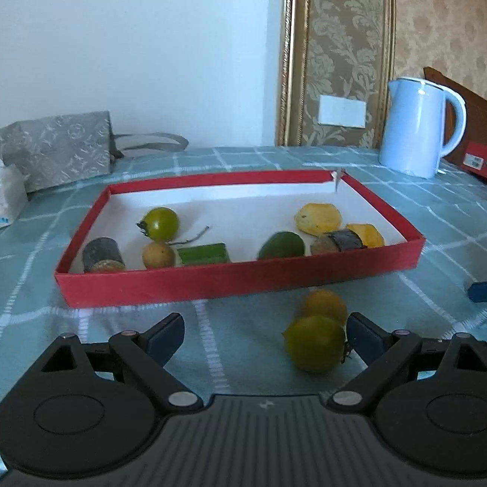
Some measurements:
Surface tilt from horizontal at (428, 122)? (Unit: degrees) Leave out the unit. 83
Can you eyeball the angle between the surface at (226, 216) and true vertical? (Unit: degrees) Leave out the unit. 89
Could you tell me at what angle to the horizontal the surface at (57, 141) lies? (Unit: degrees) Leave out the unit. 80
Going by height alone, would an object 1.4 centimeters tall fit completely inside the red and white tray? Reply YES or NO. YES
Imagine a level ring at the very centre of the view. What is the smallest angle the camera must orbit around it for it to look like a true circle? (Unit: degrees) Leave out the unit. 58
